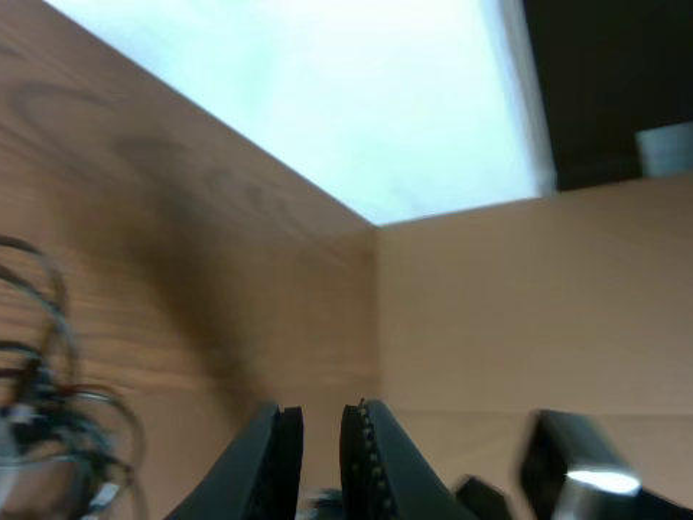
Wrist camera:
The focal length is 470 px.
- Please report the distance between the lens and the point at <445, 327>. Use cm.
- Maybe 97.8 cm.
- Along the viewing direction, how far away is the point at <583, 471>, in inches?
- The depth is 7.2 in.
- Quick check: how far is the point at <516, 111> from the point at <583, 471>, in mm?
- It's about 568 mm.
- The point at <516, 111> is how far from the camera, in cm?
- I'd estimate 65.3 cm.
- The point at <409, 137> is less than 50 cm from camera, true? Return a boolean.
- False
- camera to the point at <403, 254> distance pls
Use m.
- It's about 1.049 m away.
